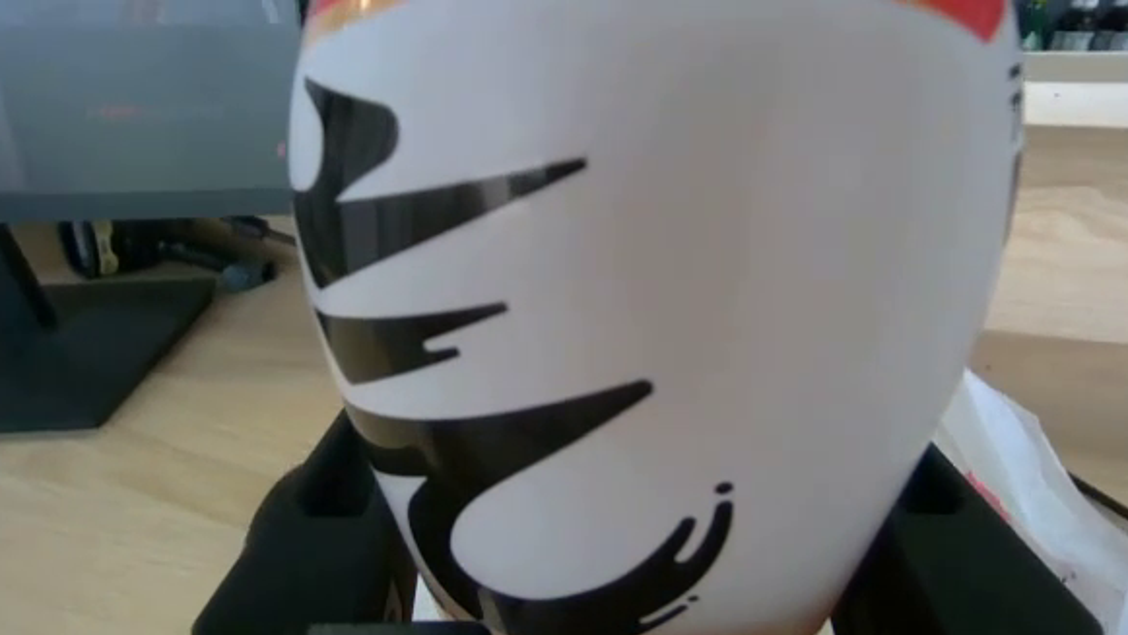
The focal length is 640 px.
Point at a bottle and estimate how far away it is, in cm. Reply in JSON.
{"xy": [663, 292], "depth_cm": 5.5}
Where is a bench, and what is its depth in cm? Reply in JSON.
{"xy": [119, 525], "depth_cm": 32.0}
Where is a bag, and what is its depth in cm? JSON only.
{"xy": [1051, 507], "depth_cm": 24.5}
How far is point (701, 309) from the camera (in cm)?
5.6
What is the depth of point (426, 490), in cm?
7.1
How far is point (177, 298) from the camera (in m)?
0.51
